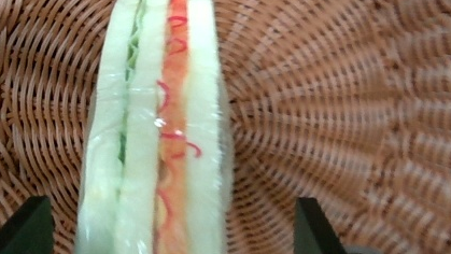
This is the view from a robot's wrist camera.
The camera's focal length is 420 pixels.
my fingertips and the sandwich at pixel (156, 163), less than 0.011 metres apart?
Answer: No
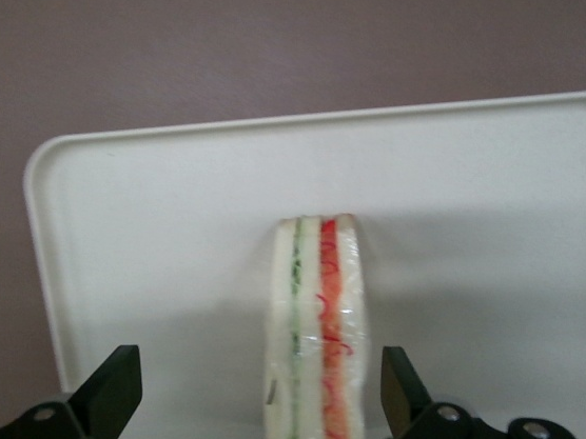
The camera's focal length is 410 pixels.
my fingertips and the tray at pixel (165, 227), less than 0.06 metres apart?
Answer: No
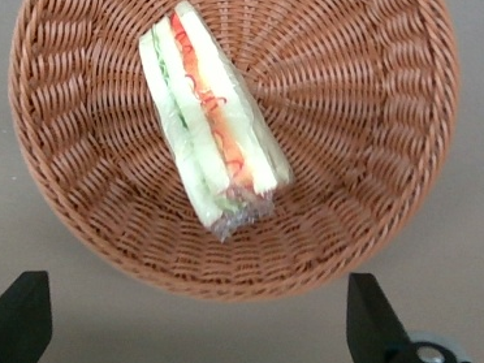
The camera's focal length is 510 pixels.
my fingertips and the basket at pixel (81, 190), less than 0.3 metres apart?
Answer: Yes
